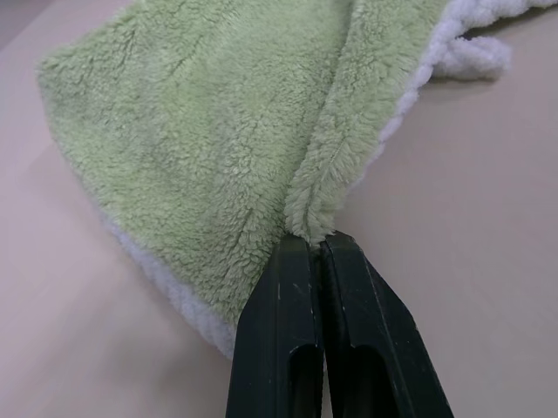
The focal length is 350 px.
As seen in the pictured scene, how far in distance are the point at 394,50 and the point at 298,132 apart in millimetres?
35

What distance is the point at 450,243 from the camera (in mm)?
94

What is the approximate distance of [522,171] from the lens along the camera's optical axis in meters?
0.096

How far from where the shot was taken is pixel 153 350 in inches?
4.20

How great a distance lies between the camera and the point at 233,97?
110 millimetres

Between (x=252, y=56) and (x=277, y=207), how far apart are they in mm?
55

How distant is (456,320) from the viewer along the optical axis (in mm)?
85

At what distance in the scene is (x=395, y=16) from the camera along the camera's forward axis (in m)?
0.096

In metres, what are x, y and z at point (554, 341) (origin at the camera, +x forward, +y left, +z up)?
(0.077, -0.062, -0.030)

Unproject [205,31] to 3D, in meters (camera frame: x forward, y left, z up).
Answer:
(0.122, 0.027, 0.064)

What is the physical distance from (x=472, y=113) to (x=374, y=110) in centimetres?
3.6

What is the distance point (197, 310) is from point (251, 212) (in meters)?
0.033

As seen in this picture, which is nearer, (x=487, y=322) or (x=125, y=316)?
(x=487, y=322)

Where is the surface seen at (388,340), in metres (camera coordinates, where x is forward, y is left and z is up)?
(0.059, -0.019, -0.023)

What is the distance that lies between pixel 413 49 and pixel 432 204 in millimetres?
44

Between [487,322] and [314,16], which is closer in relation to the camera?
[487,322]

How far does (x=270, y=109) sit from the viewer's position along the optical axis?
104 mm

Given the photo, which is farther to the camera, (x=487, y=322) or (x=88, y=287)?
(x=88, y=287)

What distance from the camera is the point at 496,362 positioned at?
79 mm

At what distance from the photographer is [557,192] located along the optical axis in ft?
0.296
